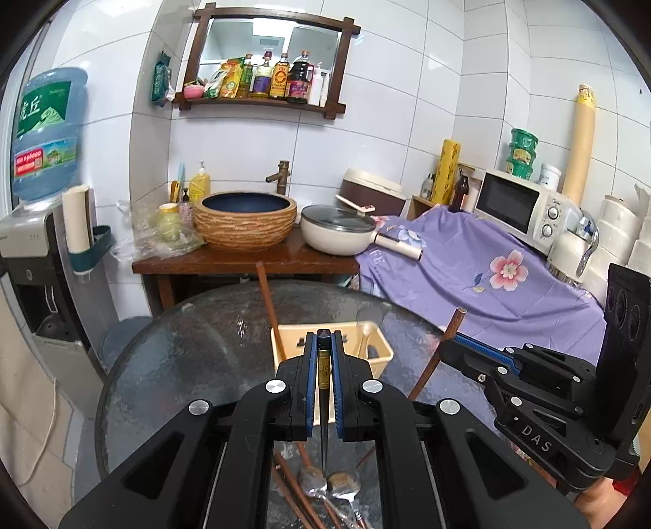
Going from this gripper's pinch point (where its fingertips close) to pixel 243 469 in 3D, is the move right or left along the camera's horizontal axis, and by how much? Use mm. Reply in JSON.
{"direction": "left", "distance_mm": 20}

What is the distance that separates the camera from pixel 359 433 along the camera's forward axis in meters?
0.065

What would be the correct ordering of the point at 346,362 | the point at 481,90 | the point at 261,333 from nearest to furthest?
the point at 346,362 → the point at 261,333 → the point at 481,90

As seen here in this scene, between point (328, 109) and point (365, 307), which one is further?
point (328, 109)

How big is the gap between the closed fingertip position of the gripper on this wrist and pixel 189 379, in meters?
0.366

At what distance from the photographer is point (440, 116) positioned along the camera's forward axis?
110.5 cm

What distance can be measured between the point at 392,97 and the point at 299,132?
0.523 metres

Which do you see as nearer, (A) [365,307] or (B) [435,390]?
(B) [435,390]

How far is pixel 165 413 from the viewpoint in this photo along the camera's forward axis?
0.958 feet

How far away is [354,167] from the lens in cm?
116.1

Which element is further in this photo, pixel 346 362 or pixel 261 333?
pixel 261 333

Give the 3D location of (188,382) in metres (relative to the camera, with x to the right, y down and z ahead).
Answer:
(-0.239, 0.188, 0.360)

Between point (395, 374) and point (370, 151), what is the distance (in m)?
1.069

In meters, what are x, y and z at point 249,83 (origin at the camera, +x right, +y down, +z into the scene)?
(-0.312, -0.786, 0.773)

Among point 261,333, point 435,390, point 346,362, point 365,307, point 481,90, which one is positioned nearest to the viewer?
point 346,362

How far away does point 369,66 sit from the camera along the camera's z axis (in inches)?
35.22

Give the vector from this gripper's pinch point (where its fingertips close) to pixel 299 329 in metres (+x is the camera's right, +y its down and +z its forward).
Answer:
(-0.033, 0.036, 0.186)

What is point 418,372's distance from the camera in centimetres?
46.8

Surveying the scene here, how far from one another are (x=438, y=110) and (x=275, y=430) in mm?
1558

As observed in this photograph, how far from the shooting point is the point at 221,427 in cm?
6.5

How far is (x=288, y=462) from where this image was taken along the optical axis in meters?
0.276

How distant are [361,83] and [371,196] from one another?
23.57 inches

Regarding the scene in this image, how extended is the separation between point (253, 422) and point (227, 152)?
115.6cm

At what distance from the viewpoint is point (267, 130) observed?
0.964m

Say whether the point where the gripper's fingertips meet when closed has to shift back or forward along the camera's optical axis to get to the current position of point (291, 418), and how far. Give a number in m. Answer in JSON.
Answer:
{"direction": "back", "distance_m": 0.062}

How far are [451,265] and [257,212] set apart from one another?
82.7 centimetres

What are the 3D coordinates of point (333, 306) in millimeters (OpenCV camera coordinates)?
(22, 82, 637)
